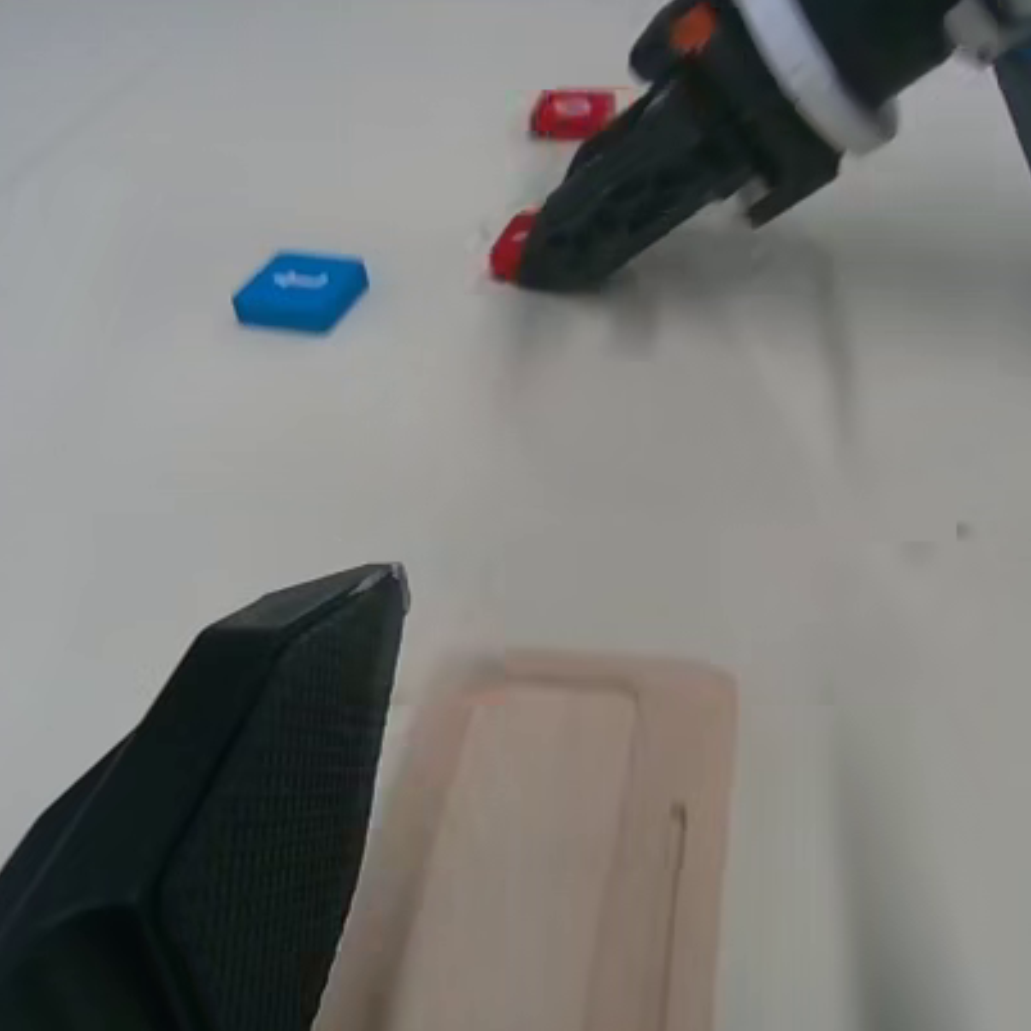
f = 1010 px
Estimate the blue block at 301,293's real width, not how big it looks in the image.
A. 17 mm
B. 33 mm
B. 33 mm
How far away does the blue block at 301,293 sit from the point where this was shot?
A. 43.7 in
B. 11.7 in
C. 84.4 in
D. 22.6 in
B. 11.7 in
